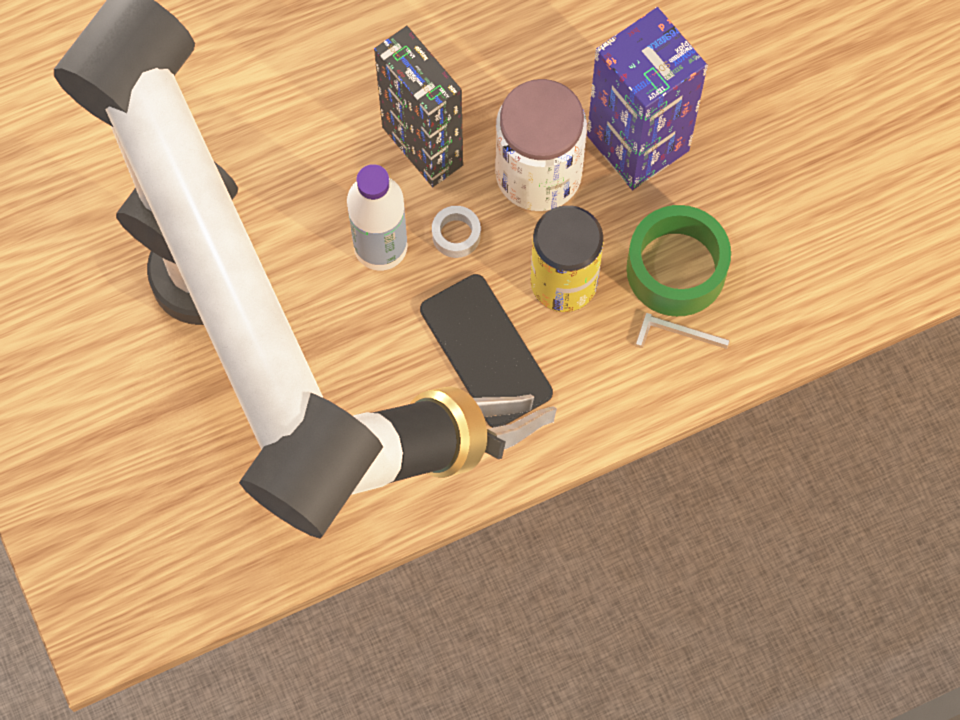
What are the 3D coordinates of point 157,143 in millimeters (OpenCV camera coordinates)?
(-247, -166, 1738)

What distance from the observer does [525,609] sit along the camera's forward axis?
306.5 centimetres

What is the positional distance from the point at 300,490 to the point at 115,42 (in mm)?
375

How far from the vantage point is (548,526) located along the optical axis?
10.174 feet

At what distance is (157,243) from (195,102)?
299 millimetres

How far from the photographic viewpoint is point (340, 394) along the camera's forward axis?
219.5 centimetres

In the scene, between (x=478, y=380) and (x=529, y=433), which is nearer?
(x=529, y=433)

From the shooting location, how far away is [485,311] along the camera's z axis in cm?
221.3

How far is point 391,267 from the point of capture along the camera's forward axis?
2234mm

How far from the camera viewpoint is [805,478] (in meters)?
3.12

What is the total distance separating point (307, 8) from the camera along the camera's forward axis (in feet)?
7.63

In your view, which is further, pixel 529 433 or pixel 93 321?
pixel 93 321

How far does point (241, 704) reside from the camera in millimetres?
3024

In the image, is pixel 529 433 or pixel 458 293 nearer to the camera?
pixel 529 433

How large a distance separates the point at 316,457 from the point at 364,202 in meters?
0.47

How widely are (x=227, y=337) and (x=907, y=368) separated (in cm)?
165.2

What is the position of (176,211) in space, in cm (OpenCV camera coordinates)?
(-23.2, -11.3, 173.3)
